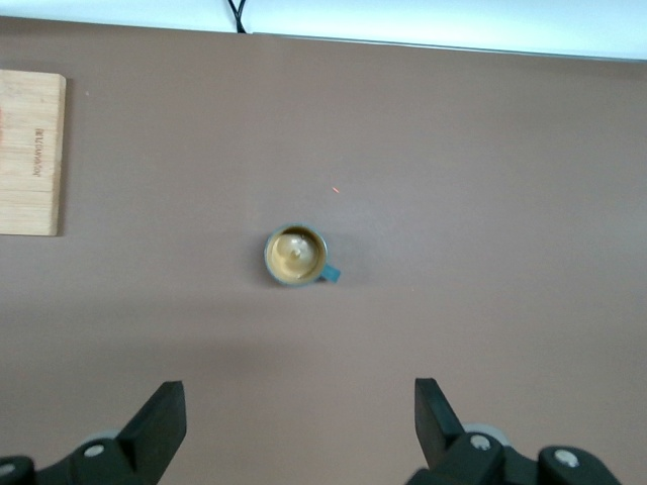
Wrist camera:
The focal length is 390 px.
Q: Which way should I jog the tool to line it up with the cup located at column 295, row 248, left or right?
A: left
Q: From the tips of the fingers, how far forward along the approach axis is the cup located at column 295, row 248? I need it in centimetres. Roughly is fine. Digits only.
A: 44
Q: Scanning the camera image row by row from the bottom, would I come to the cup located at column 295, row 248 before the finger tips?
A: no
